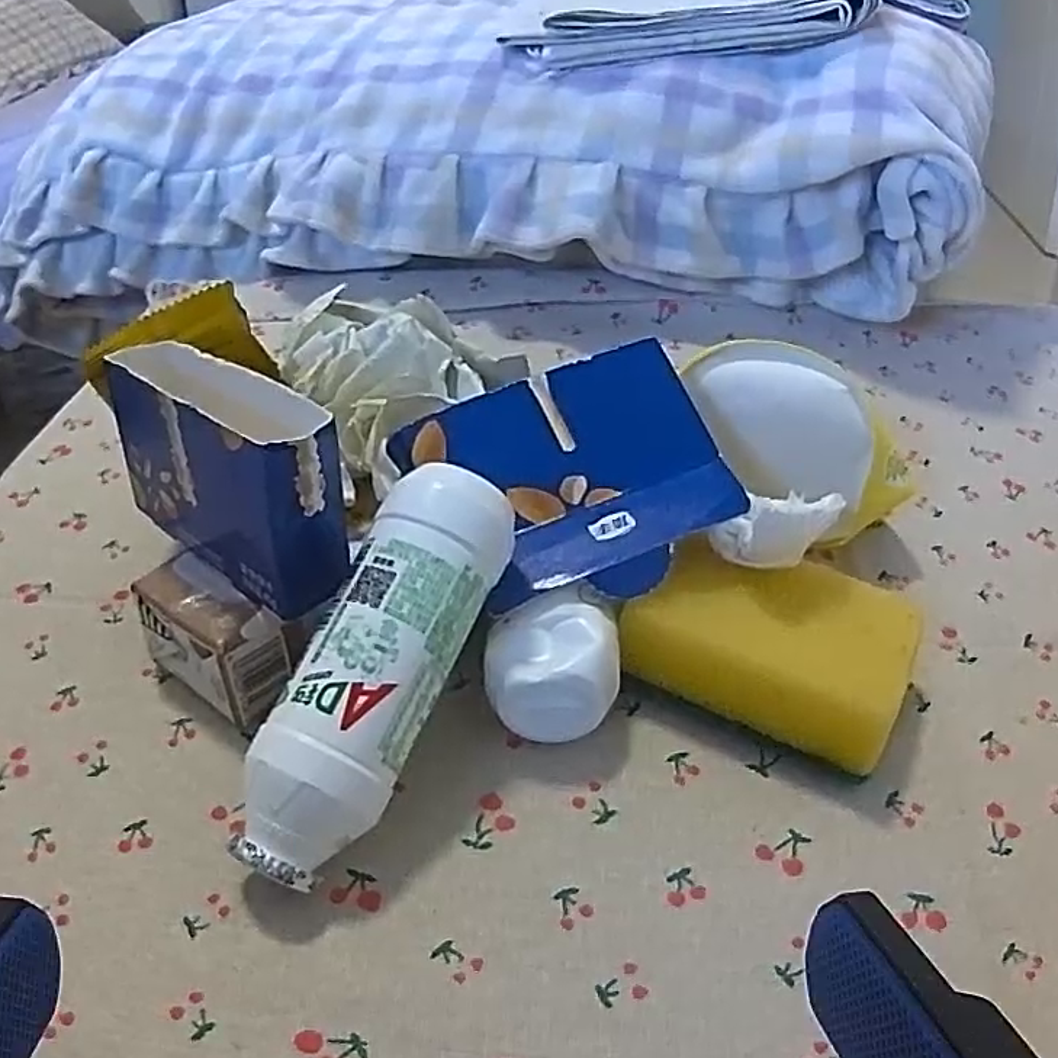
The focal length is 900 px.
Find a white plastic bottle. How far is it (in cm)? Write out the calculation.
Pixel: (380, 666)
Edges: (267, 877), (469, 473)
Size in pixels = sqrt((469 - 267)^2 + (877 - 473)^2) = 452 px
True size: about 11.5 cm
Distance = focal length * true size / size in pixels = 900 * 11.5 / 452 = 22.9 cm
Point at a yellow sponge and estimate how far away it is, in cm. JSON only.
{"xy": [774, 650], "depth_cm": 24.1}
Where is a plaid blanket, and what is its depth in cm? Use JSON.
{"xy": [507, 135], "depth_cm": 43.4}
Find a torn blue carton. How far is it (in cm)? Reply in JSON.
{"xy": [235, 485], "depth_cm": 22.9}
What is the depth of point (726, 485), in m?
0.257
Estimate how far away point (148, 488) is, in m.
0.276
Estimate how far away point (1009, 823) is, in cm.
22.4
